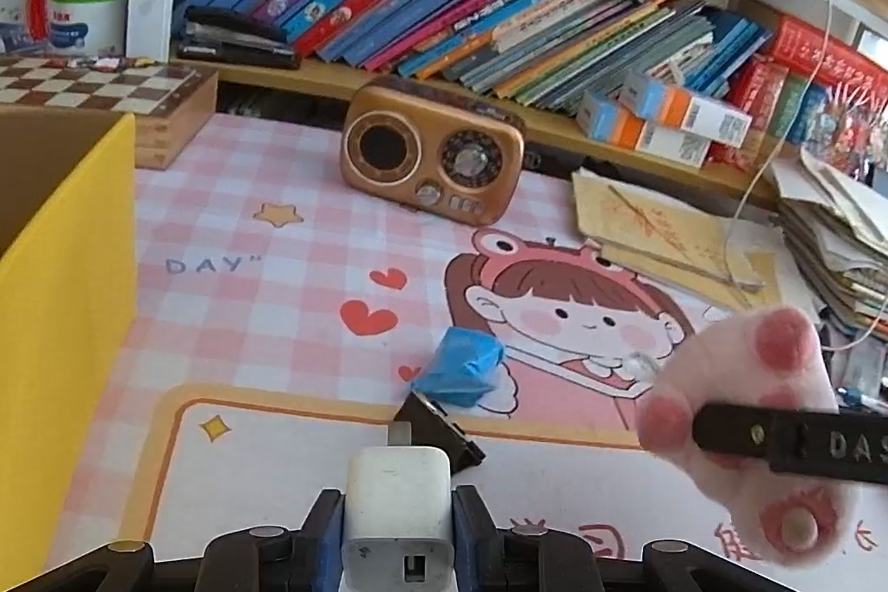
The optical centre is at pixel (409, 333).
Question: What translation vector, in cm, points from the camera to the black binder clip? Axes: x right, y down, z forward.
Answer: (1.3, 3.6, 29.7)

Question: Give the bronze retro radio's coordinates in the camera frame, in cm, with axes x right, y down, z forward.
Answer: (2.1, -13.9, 46.0)

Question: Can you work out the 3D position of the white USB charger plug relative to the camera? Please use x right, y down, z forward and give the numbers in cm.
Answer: (-0.1, 3.6, 13.0)

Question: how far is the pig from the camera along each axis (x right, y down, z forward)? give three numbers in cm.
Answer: (12.7, 1.2, 20.5)

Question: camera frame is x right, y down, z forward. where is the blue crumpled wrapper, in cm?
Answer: (3.2, 0.7, 32.6)

